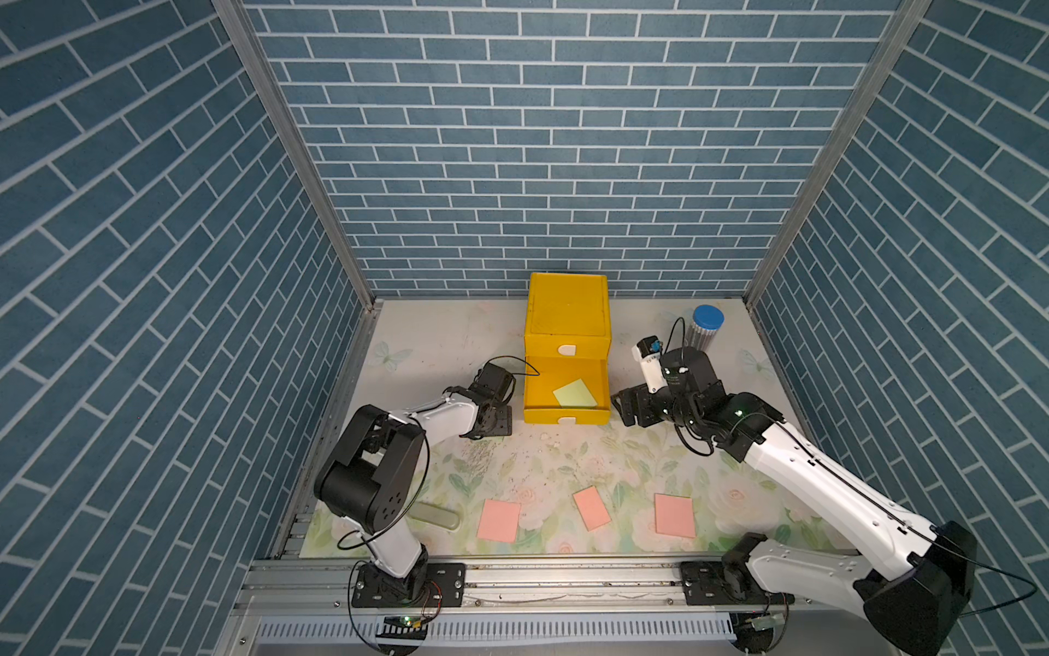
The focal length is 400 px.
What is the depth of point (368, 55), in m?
0.78
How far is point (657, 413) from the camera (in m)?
0.68
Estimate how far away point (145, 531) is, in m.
0.57
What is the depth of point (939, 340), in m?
0.68
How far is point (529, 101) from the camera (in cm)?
83.8
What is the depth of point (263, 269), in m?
0.81
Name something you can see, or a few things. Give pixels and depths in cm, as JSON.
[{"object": "translucent green eraser block", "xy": [448, 519], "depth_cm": 80.0}]
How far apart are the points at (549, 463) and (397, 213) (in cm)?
73.8
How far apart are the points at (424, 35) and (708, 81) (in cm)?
56.1
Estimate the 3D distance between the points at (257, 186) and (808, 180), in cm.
121.8
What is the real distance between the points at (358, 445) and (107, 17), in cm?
63.7
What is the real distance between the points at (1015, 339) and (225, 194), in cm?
126.6
